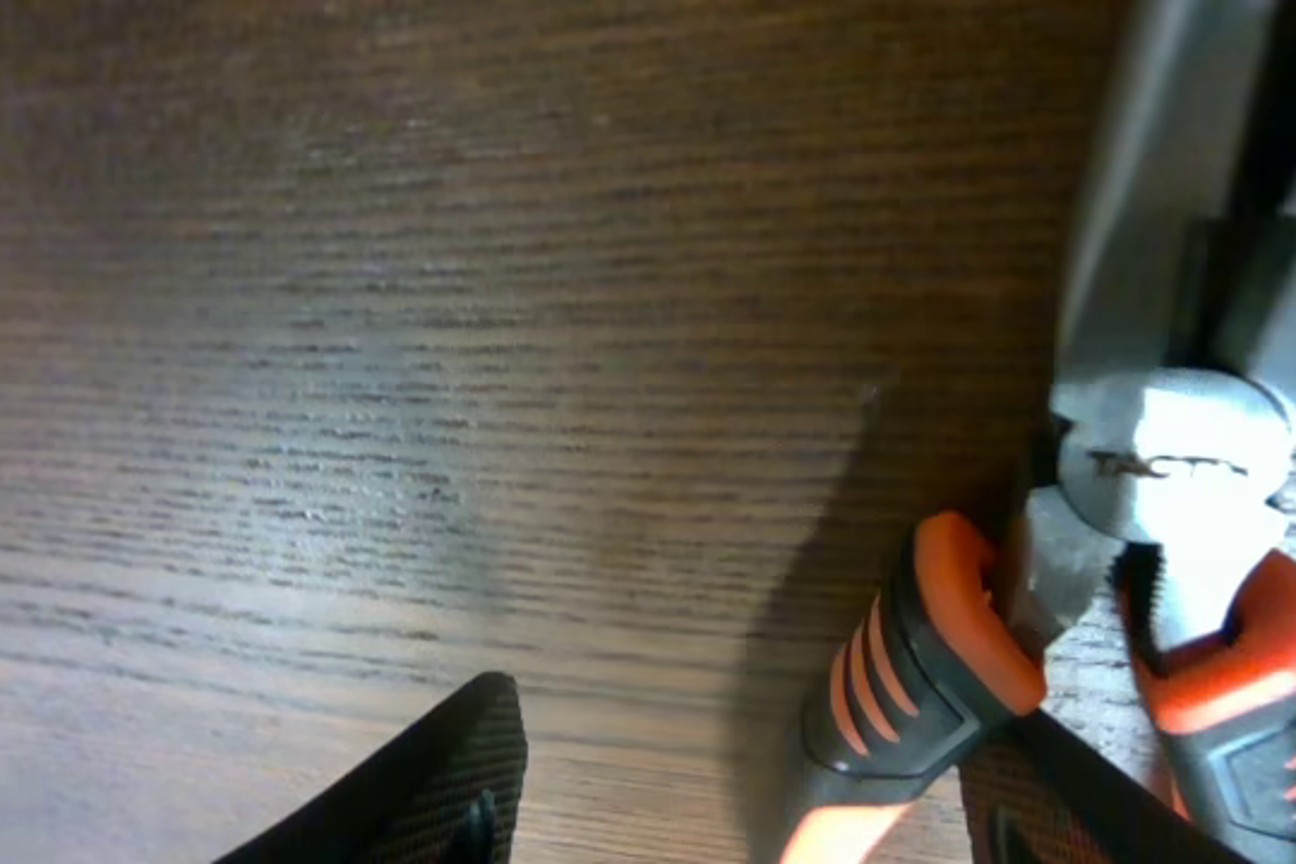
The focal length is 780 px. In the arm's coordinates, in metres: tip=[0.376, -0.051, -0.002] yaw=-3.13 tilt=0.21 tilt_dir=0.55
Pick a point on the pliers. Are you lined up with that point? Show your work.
Pliers: pixel (1266, 133)
Going straight down, the gripper lands at: (748, 668)
Offset right in the image ≈ 0.036 m
Offset up in the image ≈ 0.069 m
Image right, in the arm's axes = (cos(yaw), sin(yaw)) = (cos(-3.13), sin(-3.13)) = (-1.000, -0.012)
Image up, in the arm's axes = (-sin(yaw), cos(yaw)) = (0.012, -1.000)
Move = offset right * image right + offset up * image up = 0.036 * (-1.000, -0.012) + 0.069 * (0.012, -1.000) = (-0.035, -0.069) m
Target = tip + move = (0.376, -0.051) + (-0.035, -0.069) = (0.341, -0.120) m
Length of the move = sqrt((-0.035)^2 + (-0.069)^2) = 0.077 m
Lined up (within 0.02 m)? 0.077 >= 0.02, so no
